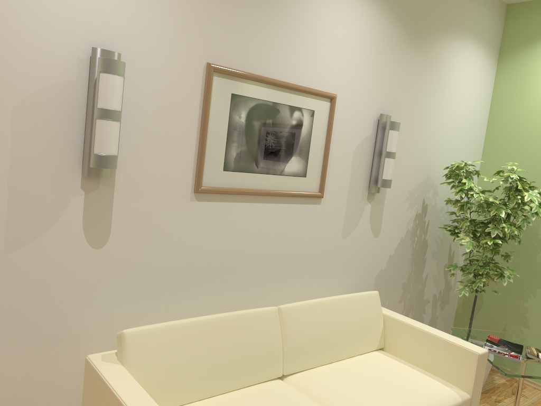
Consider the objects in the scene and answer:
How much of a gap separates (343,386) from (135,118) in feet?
5.91

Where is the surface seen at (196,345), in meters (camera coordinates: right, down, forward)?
(-0.36, 0.70, 2.28)

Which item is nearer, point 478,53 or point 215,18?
point 215,18

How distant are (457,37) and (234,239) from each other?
2.63 meters

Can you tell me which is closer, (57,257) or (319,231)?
(57,257)

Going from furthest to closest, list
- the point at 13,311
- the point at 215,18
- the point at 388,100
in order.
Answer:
1. the point at 388,100
2. the point at 215,18
3. the point at 13,311

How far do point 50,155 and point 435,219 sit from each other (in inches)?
127

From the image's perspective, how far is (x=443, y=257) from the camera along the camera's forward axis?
433 cm

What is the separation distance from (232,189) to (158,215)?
0.47m

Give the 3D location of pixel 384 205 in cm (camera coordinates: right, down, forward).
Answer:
(89, 2, 365)

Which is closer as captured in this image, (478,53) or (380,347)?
(380,347)

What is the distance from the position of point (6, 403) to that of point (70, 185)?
1030 millimetres

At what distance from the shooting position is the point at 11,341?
2.10 meters

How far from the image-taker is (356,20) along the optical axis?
3132mm

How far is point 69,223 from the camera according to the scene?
217cm

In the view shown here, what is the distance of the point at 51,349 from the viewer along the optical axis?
221 cm

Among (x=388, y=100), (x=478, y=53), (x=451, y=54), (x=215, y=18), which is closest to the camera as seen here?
(x=215, y=18)

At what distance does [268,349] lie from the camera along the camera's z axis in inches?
101

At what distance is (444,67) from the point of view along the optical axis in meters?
3.86

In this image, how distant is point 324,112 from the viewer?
3.08 metres

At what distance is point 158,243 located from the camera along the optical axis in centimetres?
248

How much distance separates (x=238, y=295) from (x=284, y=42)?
61.0 inches

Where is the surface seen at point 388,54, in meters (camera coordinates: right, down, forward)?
(0.85, -1.07, 3.39)
